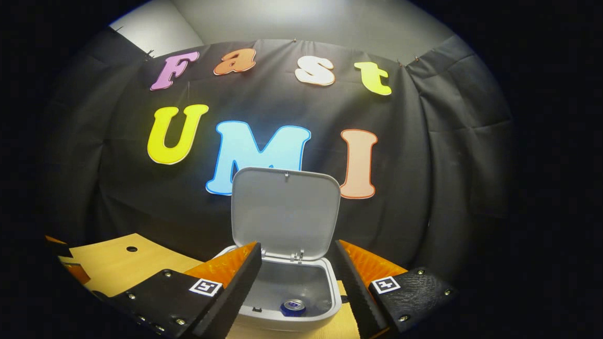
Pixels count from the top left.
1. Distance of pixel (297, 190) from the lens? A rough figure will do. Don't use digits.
Twenty-seven centimetres
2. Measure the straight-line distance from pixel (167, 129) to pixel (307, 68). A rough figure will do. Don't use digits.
Sixty-six centimetres
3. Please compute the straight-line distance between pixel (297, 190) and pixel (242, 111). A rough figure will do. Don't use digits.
Forty-five centimetres
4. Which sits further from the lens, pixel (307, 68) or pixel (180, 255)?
Pixel (307, 68)
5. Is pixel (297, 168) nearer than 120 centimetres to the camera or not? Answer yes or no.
Yes
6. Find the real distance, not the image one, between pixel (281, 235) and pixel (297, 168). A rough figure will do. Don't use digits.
Twenty-nine centimetres
